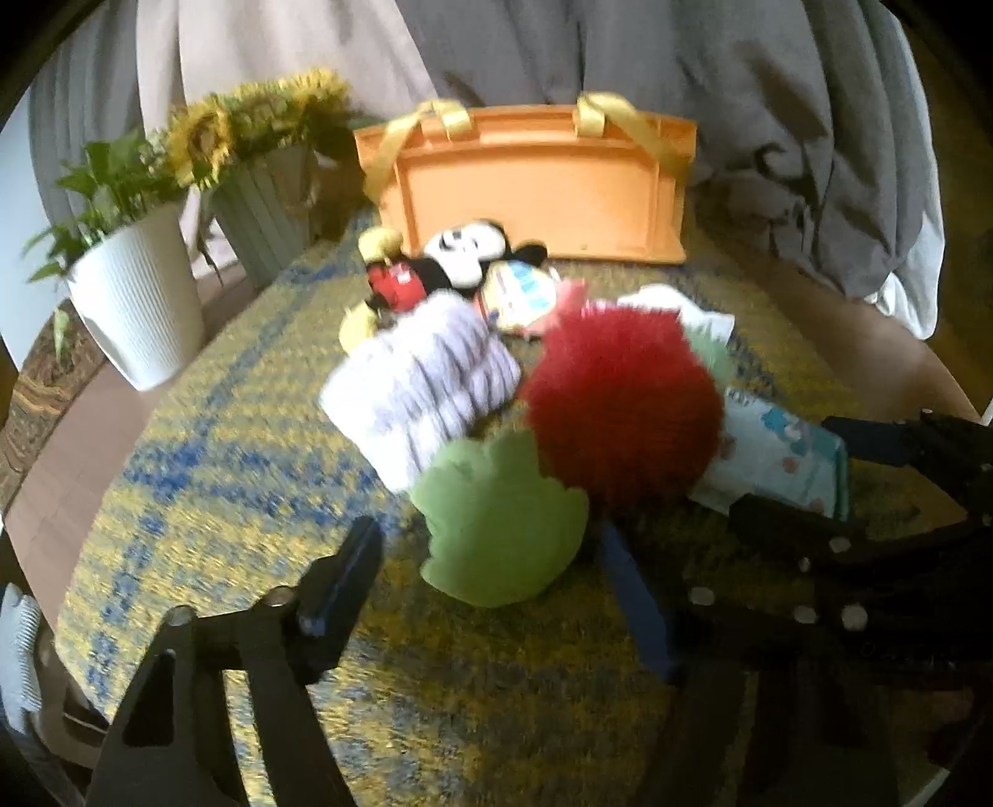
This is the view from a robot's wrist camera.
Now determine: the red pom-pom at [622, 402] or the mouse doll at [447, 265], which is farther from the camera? the mouse doll
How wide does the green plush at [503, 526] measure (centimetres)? about 4.9 cm
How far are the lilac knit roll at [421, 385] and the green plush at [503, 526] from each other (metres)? about 0.056 m
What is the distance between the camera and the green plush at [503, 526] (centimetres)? about 10.8 cm
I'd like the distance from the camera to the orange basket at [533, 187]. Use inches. about 10.7 in
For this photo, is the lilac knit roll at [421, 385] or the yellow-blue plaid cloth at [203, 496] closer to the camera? the lilac knit roll
